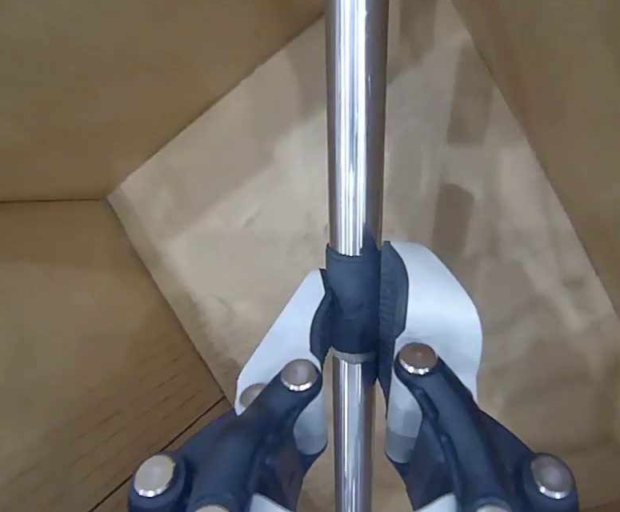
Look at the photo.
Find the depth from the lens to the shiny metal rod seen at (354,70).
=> The camera is separated from the shiny metal rod seen at (354,70) by 10.0 cm.
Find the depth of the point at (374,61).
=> The camera is separated from the point at (374,61) by 9.9 cm.
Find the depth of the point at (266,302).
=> The camera is separated from the point at (266,302) by 23.0 cm.
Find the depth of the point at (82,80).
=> The camera is separated from the point at (82,80) by 15.4 cm.
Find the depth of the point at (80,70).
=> The camera is separated from the point at (80,70) by 14.9 cm.
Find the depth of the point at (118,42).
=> The camera is separated from the point at (118,42) by 14.4 cm.
